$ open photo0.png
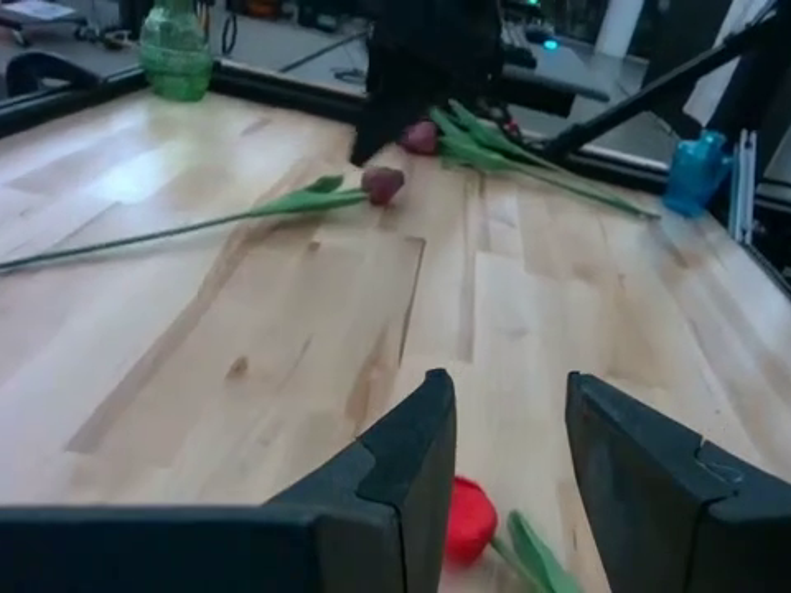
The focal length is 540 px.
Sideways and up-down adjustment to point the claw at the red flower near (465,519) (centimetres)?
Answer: left: 1.1 centimeters / down: 9.8 centimeters
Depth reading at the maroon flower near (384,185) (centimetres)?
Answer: about 48.9 centimeters
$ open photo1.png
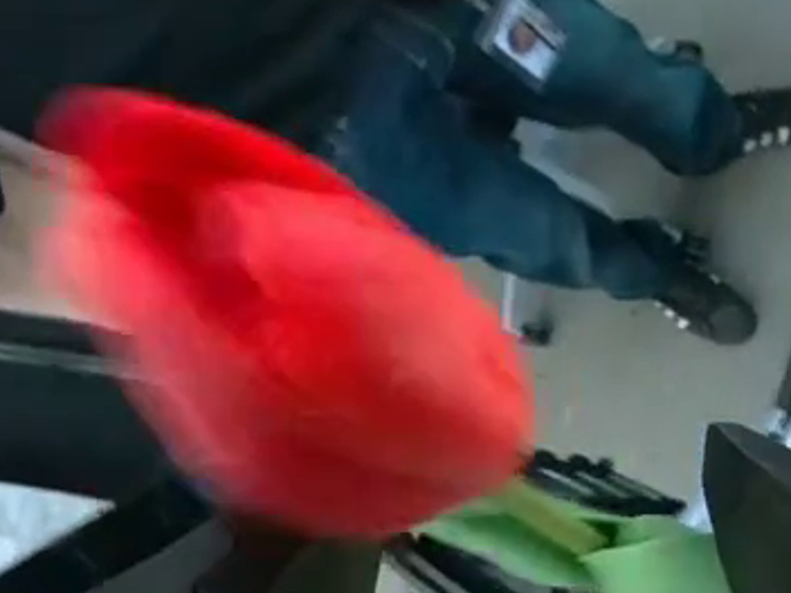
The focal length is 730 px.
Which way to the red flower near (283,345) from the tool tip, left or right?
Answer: left
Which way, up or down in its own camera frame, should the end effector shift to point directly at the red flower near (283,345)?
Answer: up
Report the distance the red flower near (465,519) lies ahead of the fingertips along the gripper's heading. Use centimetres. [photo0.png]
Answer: about 7.3 centimeters
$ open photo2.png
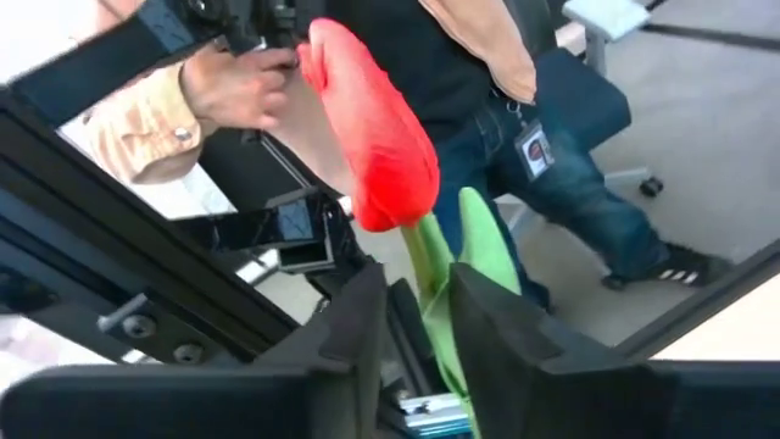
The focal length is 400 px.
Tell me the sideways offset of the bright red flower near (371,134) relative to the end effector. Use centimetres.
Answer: left: 1.4 centimeters
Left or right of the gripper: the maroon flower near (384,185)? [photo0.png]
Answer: left
